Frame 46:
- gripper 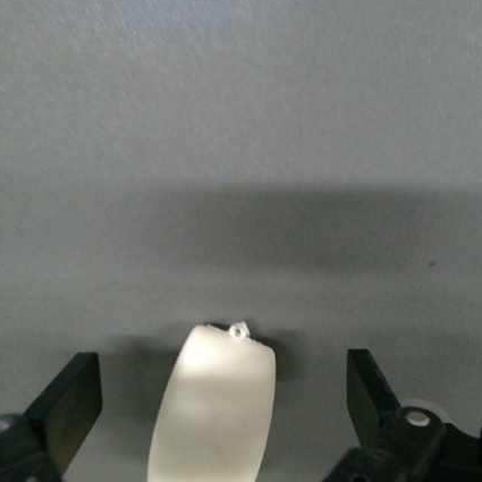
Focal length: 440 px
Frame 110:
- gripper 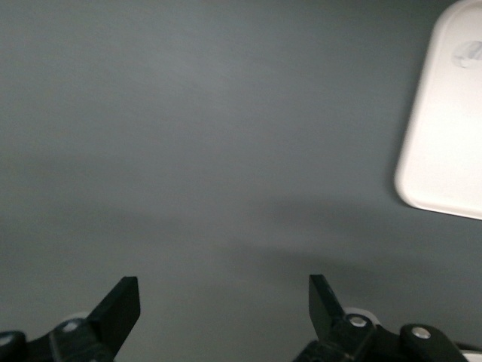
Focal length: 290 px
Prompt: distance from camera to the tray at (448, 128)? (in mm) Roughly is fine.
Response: Around 326 mm

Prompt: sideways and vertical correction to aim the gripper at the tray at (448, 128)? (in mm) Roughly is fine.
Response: Right by 241 mm, then up by 110 mm

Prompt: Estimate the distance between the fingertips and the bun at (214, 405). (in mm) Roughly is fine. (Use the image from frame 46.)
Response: Around 24 mm

